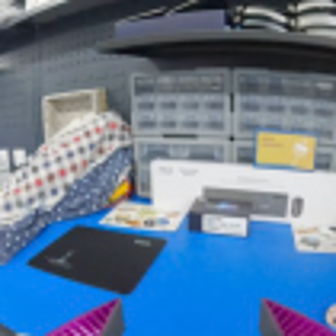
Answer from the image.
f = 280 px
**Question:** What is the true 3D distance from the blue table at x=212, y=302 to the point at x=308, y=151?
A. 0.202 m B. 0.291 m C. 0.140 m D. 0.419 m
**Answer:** D.

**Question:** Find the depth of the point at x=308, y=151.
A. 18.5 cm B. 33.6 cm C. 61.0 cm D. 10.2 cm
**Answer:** C.

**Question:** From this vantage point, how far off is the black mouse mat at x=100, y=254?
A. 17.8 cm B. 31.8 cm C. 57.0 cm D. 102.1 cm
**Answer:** C.

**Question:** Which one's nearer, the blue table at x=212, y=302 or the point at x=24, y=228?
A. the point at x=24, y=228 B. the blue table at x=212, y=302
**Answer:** B.

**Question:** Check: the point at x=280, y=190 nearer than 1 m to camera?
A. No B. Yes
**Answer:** B.

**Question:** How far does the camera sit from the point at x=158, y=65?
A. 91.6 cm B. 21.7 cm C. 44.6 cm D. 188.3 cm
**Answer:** A.

